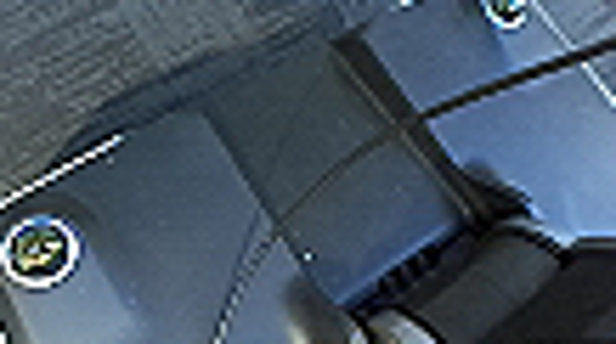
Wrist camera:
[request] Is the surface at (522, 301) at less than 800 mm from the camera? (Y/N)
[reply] Y
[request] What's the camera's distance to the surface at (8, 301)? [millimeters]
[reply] 374
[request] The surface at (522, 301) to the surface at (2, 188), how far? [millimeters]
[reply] 609
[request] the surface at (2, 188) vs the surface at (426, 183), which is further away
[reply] surface at (2, 188)
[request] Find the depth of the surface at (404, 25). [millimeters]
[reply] 552
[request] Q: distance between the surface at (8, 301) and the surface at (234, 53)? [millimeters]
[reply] 502
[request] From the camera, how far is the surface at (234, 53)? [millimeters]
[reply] 773
